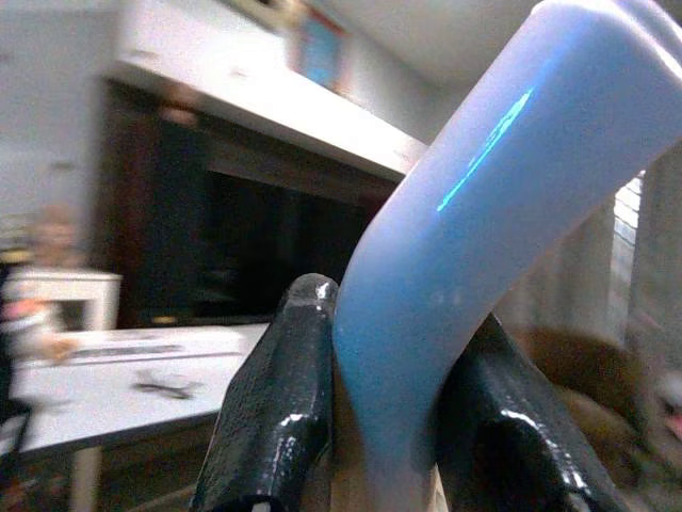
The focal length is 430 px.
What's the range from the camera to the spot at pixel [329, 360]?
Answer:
It's about 6.3 centimetres away.
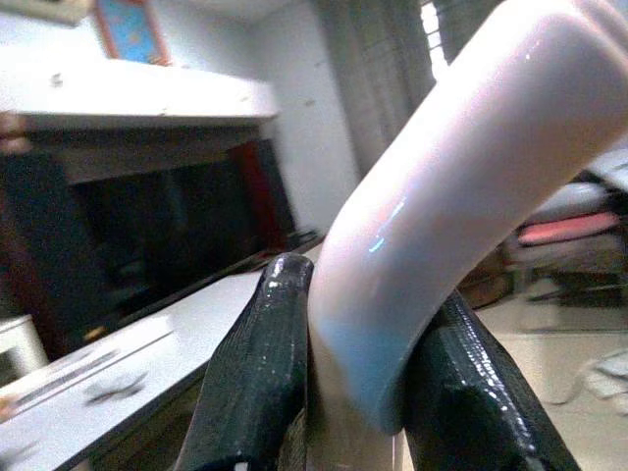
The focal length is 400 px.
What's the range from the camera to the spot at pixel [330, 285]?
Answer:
It's about 6.5 centimetres away.
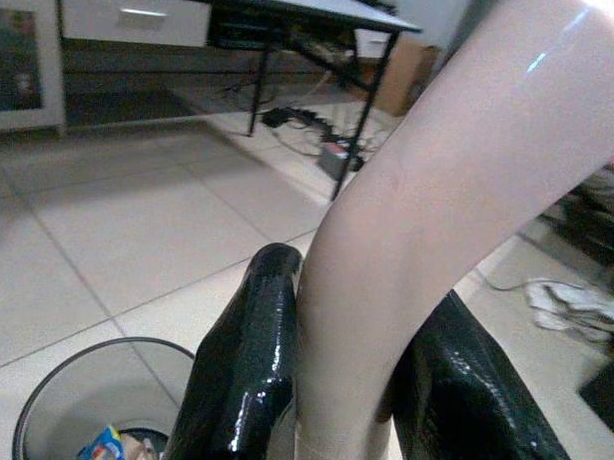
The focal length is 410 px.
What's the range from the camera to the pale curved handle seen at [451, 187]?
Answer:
It's about 5.6 centimetres away.
